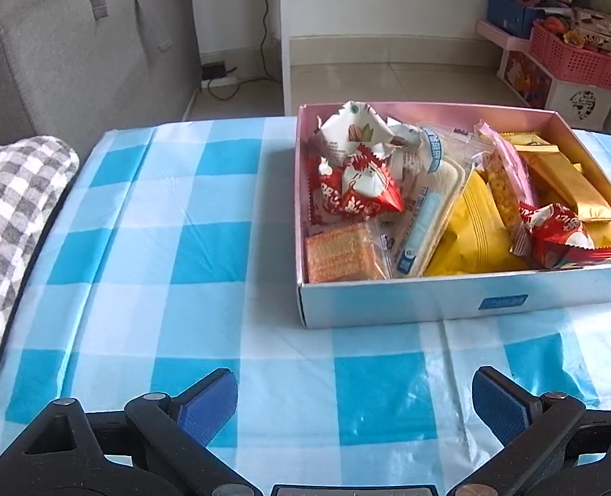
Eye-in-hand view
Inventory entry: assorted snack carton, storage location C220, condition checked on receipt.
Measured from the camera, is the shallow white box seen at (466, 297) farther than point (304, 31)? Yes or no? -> no
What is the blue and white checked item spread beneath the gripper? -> A checked tablecloth
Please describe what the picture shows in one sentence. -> The picture shows a box of assorted wrapped snacks on a blue and white checked cloth, with the two jaws of a gripper in the foreground.
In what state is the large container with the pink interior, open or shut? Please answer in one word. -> Open
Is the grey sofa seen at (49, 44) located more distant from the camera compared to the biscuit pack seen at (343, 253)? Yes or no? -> yes
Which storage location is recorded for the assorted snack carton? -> The recorded storage location is C220.
